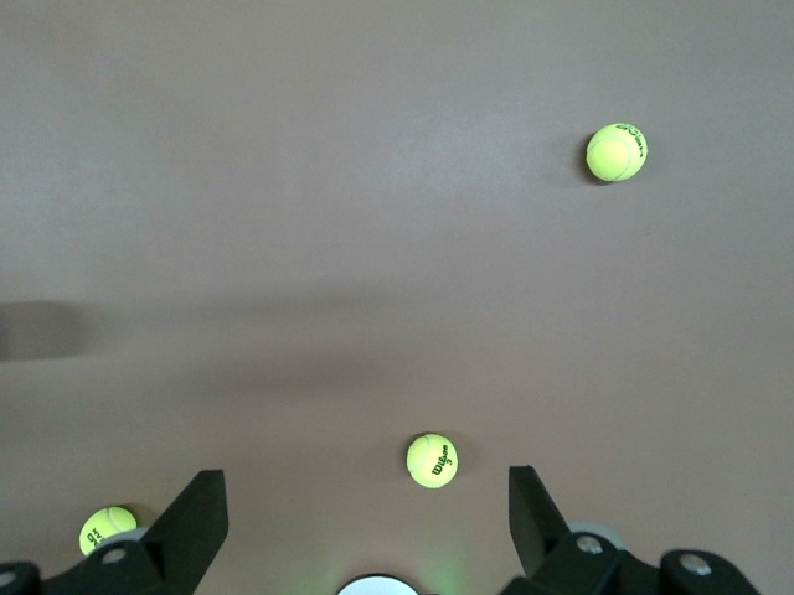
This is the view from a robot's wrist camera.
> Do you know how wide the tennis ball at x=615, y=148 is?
That'd be about 0.065 meters.
